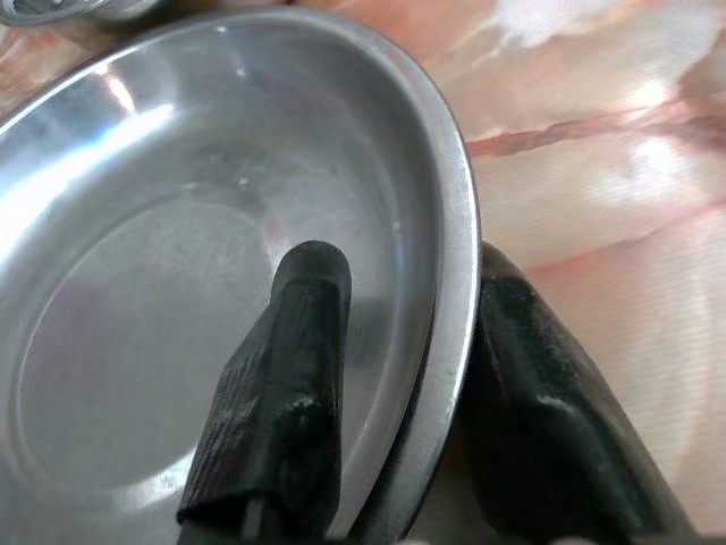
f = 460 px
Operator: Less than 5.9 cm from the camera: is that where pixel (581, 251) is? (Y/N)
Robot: N
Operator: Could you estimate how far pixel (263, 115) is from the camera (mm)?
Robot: 147
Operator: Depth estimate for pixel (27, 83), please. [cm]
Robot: 27.0
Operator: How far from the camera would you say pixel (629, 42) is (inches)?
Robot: 4.9
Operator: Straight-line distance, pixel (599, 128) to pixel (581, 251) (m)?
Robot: 0.036
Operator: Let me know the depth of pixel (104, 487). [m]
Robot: 0.113
